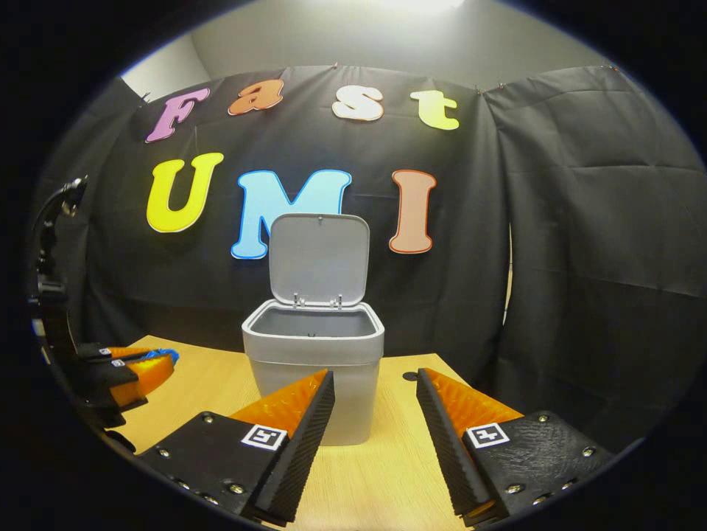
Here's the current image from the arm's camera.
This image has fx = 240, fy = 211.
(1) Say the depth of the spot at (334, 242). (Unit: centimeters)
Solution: 44.6cm
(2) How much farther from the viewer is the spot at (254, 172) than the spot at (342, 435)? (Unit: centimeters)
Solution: 35.4cm
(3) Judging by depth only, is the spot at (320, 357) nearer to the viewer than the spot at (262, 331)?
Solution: yes
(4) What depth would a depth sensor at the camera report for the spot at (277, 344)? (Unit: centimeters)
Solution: 26.0cm
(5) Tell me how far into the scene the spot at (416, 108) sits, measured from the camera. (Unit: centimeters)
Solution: 70.3cm
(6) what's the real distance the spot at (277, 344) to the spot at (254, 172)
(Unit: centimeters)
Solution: 61.8cm
